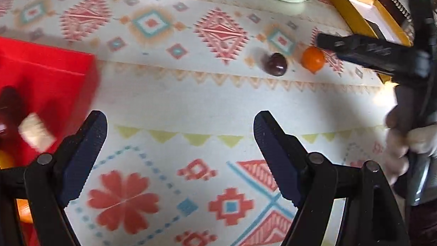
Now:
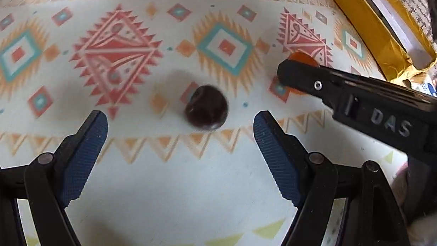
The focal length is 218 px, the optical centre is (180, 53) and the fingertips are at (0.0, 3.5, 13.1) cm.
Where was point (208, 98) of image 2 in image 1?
[278, 58]
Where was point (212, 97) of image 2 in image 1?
[280, 58]
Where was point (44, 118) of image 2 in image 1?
[182, 60]
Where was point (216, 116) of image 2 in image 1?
[282, 67]
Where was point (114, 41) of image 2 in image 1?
[220, 27]
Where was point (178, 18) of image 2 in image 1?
[254, 21]
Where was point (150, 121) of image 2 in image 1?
[246, 69]
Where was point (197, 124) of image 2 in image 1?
[270, 73]
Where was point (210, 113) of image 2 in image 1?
[280, 64]
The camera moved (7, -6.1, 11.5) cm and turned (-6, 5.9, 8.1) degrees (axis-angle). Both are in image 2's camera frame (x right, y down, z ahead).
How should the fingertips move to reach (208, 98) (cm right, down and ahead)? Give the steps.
Same point in image 1: (278, 58)
Lens distortion: small
Without the rotation = (278, 58) rotated by (6, -5.9, -8.1) degrees = (251, 24)
Parallax in y = 24 - 98 = -74 px
Pixels from centre = 24 - 53 = -29 px
Depth = (focal length * move down - pixels from centre * move ahead) / parallax = (218 * (-6.1) - (-29) * 11.5) / (-74) = (-1329.8 - (-333.5)) / (-74) = -996.3 / (-74) = 13.5 cm
Right of the camera = (x - centre x) * depth / focal length = (208 - 180) * 13.5 / 218 = 1.7 cm
Down from the camera = (y - centre y) * depth / focal length = (98 - 53) * 13.5 / 218 = 2.8 cm
From the fingertips = (right, down, depth) - fingertips = (1.7, 2.8, 13.5) - (0.0, 3.5, 13.1) = (1.7, -0.7, 0.4) cm
If I closed now, would that point be between the fingertips? maybe
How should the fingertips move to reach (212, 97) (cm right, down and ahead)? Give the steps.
Same point in image 1: (280, 58)
Lens distortion: small
Without the rotation = (280, 58) rotated by (6, -5.9, -8.1) degrees = (253, 23)
Parallax in y = 23 - 97 = -74 px
Pixels from centre = 23 - 53 = -30 px
Depth = (focal length * move down - pixels from centre * move ahead) / parallax = (218 * (-6.1) - (-30) * 11.5) / (-74) = (-1329.8 - (-345)) / (-74) = -984.8 / (-74) = 13.3 cm
Right of the camera = (x - centre x) * depth / focal length = (212 - 180) * 13.3 / 218 = 2.0 cm
Down from the camera = (y - centre y) * depth / focal length = (97 - 53) * 13.3 / 218 = 2.7 cm
From the fingertips = (right, down, depth) - fingertips = (2.0, 2.7, 13.3) - (0.0, 3.5, 13.1) = (2.0, -0.8, 0.2) cm
If I closed now, would that point be between the fingertips? yes
